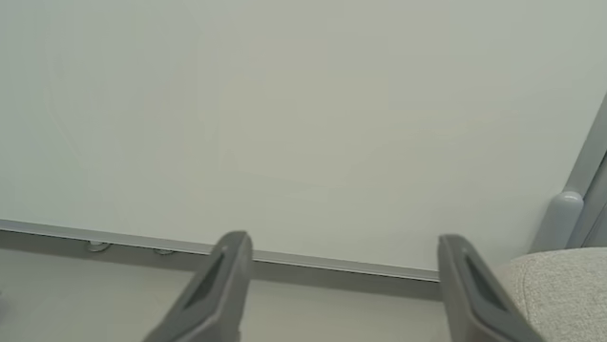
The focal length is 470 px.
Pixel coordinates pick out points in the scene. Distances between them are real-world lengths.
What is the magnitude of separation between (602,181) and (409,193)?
233 mm

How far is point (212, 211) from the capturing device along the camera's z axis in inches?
25.32

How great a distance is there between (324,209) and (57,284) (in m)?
0.421

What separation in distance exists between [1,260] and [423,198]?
65.2cm

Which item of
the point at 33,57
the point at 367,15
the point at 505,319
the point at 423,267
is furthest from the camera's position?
the point at 423,267

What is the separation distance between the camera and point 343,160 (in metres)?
0.579

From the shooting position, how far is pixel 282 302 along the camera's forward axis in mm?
691

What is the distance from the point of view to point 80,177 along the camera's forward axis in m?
0.640

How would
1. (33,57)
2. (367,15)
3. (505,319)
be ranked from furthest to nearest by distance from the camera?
(33,57), (367,15), (505,319)

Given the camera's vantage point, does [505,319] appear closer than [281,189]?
Yes

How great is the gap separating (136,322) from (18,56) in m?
0.366

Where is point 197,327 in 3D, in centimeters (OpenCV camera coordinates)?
(-1.9, 2.8, 8.2)

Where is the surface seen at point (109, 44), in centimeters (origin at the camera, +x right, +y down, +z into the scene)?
(-21.4, -13.9, 53.8)

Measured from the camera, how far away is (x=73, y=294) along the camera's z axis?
0.686 meters

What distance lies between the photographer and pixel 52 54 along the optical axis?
55.2 cm

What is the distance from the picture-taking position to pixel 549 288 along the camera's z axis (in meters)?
0.287

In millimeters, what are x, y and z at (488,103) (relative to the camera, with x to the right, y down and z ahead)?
(207, -75, 520)

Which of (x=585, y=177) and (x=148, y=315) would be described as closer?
(x=585, y=177)

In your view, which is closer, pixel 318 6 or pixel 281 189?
pixel 318 6

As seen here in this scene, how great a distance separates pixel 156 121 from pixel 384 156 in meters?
0.280

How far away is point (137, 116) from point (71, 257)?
317 millimetres

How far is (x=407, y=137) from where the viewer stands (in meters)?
0.552

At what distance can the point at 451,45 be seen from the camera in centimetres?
49.3
